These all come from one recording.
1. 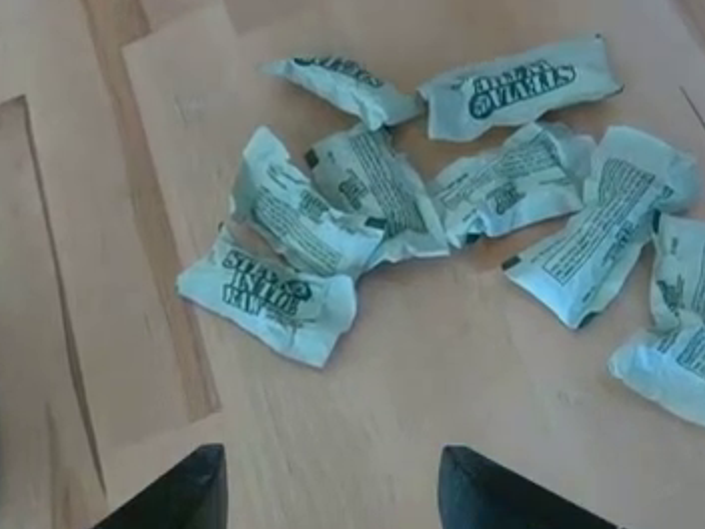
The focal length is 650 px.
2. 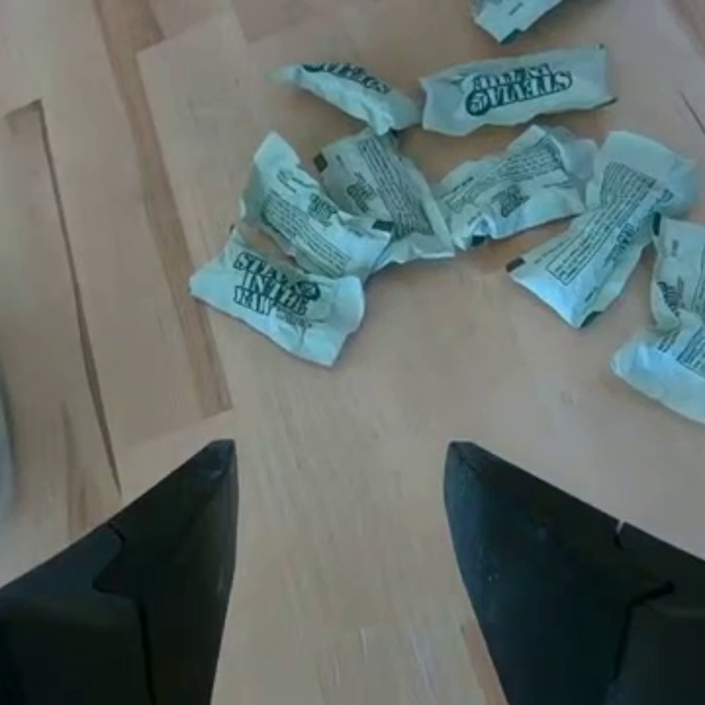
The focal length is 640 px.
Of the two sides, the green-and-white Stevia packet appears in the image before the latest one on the right.
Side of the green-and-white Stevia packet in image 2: right.
